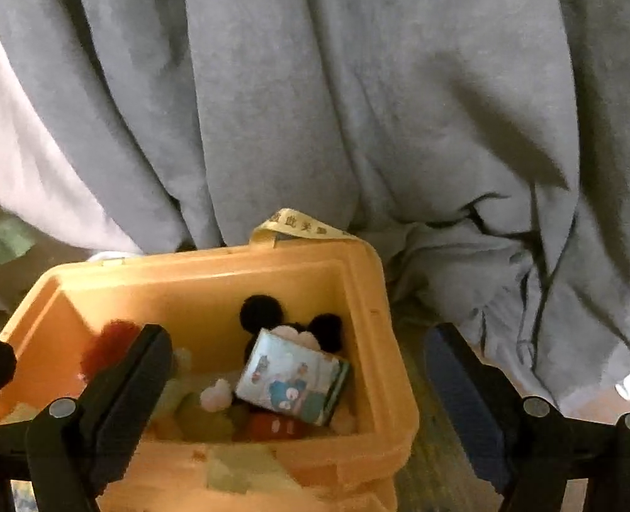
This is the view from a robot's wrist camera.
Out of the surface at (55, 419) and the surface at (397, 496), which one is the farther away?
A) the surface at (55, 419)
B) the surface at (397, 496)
B
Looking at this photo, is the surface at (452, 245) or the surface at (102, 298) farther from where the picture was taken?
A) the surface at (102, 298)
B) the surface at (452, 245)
B
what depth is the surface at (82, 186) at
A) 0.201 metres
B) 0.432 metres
B
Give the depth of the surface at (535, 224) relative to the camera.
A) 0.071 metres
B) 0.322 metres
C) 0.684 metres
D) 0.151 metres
B
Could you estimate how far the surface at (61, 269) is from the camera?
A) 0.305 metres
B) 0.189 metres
A
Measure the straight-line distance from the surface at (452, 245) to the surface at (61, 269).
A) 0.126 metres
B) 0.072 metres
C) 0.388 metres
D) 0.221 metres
C
